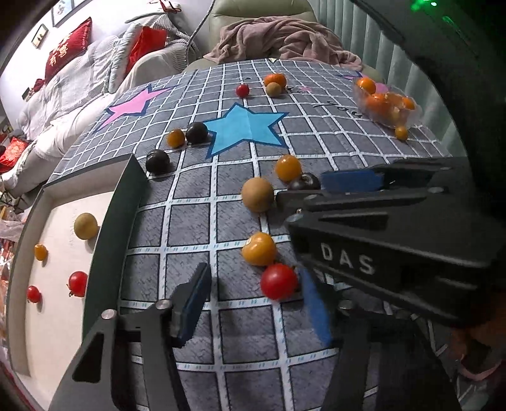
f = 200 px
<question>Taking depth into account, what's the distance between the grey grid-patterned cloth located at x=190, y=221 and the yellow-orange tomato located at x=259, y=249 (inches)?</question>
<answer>roughly 2.6 in</answer>
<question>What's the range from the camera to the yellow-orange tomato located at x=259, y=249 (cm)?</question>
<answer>roughly 11.6 cm</answer>
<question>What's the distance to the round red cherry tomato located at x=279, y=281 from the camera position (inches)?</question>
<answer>roughly 4.2 in</answer>
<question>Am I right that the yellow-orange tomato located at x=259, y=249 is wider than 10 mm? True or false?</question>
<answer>true</answer>
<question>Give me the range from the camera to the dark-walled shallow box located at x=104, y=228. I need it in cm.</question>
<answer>roughly 11.2 cm</answer>
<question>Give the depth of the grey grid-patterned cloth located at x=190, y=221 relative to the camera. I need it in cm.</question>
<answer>roughly 15.0 cm</answer>
